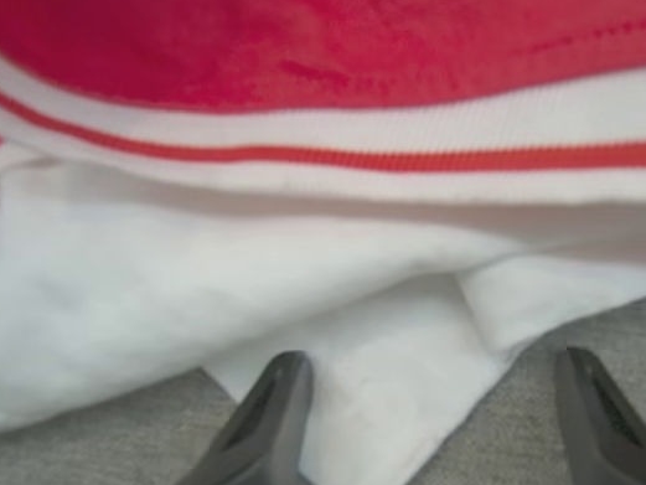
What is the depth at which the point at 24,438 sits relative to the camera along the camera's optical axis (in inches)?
4.24

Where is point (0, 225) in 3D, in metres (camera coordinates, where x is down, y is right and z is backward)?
(-0.002, -0.048, -0.098)

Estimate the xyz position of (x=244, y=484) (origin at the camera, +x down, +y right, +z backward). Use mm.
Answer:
(31, -10, -77)

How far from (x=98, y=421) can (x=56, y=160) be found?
43 mm

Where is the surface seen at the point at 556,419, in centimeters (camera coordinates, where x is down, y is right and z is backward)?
(2.9, 3.8, -9.3)

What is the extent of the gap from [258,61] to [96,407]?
6.3 centimetres

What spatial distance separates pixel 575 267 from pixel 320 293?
0.037 meters

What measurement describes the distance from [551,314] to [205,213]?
52 millimetres

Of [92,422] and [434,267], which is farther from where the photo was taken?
[92,422]

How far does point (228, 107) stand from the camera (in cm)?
9.2

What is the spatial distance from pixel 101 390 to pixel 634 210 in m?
0.080

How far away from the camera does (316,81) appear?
9.2cm

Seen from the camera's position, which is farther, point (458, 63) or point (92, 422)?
point (92, 422)

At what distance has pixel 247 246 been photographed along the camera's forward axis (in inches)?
3.56

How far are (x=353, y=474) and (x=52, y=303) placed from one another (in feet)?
0.167

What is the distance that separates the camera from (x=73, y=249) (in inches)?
3.66

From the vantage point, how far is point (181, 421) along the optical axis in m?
0.104

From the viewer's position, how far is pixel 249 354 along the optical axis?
0.102 metres

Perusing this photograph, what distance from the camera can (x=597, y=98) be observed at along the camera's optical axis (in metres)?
0.075

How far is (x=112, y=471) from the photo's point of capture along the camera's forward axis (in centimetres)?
10.3
